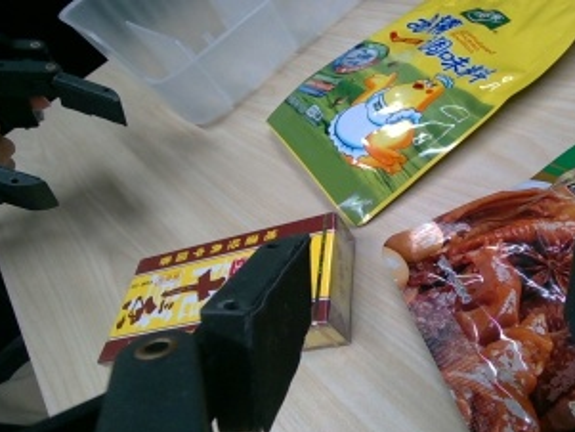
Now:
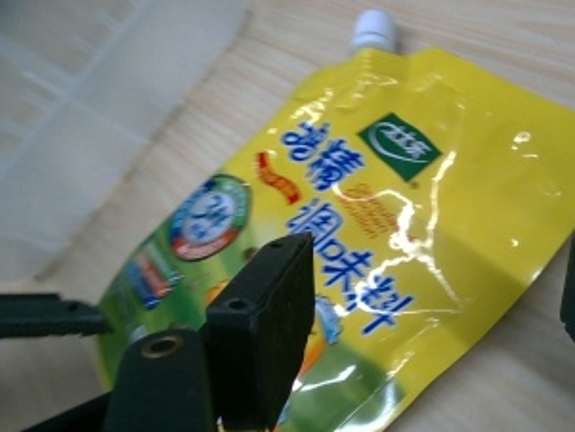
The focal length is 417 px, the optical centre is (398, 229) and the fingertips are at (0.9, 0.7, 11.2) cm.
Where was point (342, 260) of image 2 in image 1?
[453, 61]
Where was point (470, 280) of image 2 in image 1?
[530, 60]
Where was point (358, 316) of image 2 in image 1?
[465, 78]
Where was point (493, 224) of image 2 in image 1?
[541, 38]
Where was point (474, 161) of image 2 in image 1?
[530, 18]
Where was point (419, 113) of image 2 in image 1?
[496, 6]
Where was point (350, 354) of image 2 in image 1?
[462, 92]
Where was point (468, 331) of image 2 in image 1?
[531, 77]
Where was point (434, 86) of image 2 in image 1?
out of view
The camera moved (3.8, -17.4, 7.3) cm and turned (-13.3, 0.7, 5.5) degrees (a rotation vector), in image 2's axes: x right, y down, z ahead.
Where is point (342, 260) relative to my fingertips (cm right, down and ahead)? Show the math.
Match in image 1: (453, 61)
Lens distortion: small
With the camera's turn undone = (453, 61) rotated by (13.3, -0.7, -5.5) degrees = (431, -70)
Disparity in y = -70 - 260 = -330 px
Pixels from centre = -70 - 229 = -299 px
Depth = (focal length * move down - pixels from centre * move ahead) / disparity = (417 * (-17.4) - (-299) * 7.3) / (-330) = (-7255.8 - (-2182.7)) / (-330) = -5073.1 / (-330) = 15.4 cm
Right of the camera = (x - centre x) * depth / focal length = (342 - 398) * 15.4 / 417 = -2.1 cm
Down from the camera = (y - centre y) * depth / focal length = (260 - 229) * 15.4 / 417 = 1.1 cm
Offset = (right, down, depth) - fingertips = (-2.1, 1.1, 15.4) - (0.9, 0.7, 11.2) = (-3.0, 0.4, 4.2) cm
Between the fingers? no
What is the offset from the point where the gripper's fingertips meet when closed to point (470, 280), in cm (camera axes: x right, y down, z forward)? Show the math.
Match in image 1: (530, 60)
Lens distortion: small
With the camera's turn undone = (530, 60) rotated by (13.3, -0.7, -5.5) degrees = (518, -80)
Disparity in y = -80 - 280 = -360 px
Pixels from centre = -80 - 229 = -309 px
Depth = (focal length * move down - pixels from centre * move ahead) / disparity = (417 * (-17.4) - (-309) * 7.3) / (-360) = (-7255.8 - (-2255.7)) / (-360) = -5000.1 / (-360) = 13.9 cm
Right of the camera = (x - centre x) * depth / focal length = (470 - 398) * 13.9 / 417 = 2.4 cm
Down from the camera = (y - centre y) * depth / focal length = (280 - 229) * 13.9 / 417 = 1.7 cm
Offset = (right, down, depth) - fingertips = (2.4, 1.7, 13.9) - (0.9, 0.7, 11.2) = (1.5, 1.0, 2.7) cm
Between the fingers? no
